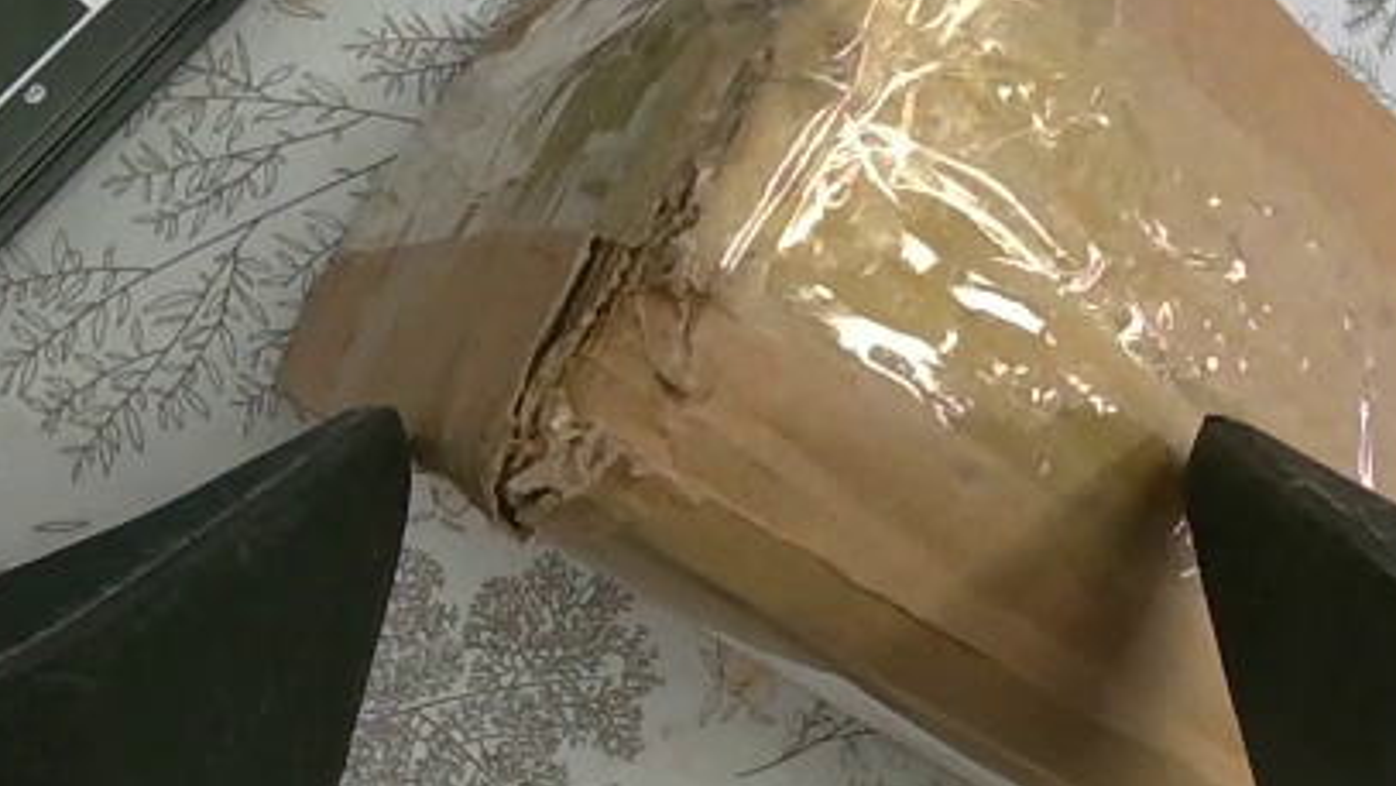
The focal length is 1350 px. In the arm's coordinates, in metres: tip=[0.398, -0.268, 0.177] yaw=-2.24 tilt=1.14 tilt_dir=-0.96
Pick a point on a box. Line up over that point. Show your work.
Box: at (824, 276)
Going straight down, the gripper lands at: (797, 449)
Gap right in the picture ~ -0.012 m
Gap up in the picture ~ 0.013 m
Picture right, in the arm's axes = (cos(yaw), sin(yaw)) = (cos(-2.24), sin(-2.24)) = (-0.620, -0.784)
Picture up, in the arm's axes = (-sin(yaw), cos(yaw)) = (0.784, -0.620)
Move = gap right * picture right + gap up * picture up = -0.012 * (-0.620, -0.784) + 0.013 * (0.784, -0.620) = (0.018, 0.001) m
New position = tip + move = (0.398, -0.268) + (0.018, 0.001) = (0.416, -0.267) m
Distance to move = sqrt(0.018**2 + 0.001**2) = 0.018 m
Lined up before the move (within 0.02 m)? 0.018 < 0.02, so yes
